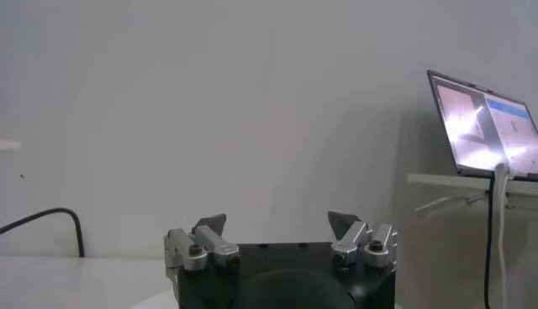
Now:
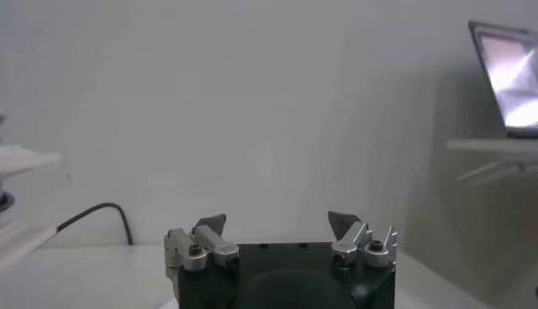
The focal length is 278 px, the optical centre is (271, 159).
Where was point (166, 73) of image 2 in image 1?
[145, 82]
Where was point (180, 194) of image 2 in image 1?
[143, 205]
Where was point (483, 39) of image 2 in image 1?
[439, 87]
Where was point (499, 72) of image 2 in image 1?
[452, 117]
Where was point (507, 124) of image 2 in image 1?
[458, 164]
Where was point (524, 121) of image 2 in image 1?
[473, 162]
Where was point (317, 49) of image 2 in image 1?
[294, 78]
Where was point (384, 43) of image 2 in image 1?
[355, 80]
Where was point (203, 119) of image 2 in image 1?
[177, 132]
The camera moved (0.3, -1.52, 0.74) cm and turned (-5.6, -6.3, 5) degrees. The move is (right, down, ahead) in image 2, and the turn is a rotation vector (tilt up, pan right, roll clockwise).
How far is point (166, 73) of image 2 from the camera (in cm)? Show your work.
Match in image 1: (145, 82)
Lens distortion: small
With the camera's turn undone = (145, 82) rotated by (5.6, 6.3, -5) degrees = (170, 66)
Disparity in y = 66 - 73 = -7 px, too small to triangulate
Depth by eye ≈ 50.9 cm
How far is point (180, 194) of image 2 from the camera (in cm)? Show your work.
Match in image 1: (143, 205)
Lens distortion: small
With the camera's turn undone = (143, 205) rotated by (5.6, 6.3, -5) degrees = (183, 185)
Disparity in y = 185 - 194 = -9 px, too small to triangulate
Depth by eye ≈ 52.9 cm
